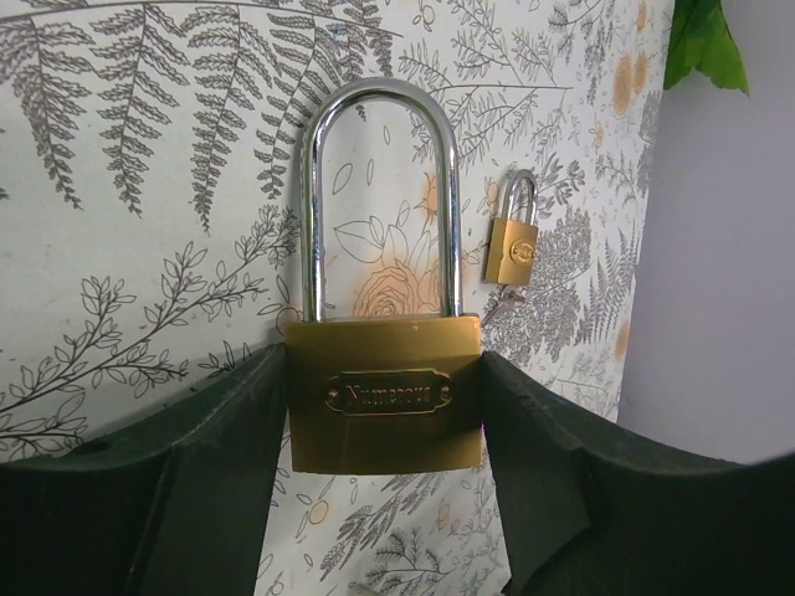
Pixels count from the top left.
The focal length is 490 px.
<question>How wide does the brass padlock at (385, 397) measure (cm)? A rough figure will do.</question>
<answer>about 5 cm</answer>
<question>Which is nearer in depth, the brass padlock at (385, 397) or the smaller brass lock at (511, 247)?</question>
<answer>the brass padlock</answer>
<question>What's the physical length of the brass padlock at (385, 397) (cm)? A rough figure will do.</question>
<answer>about 11 cm</answer>
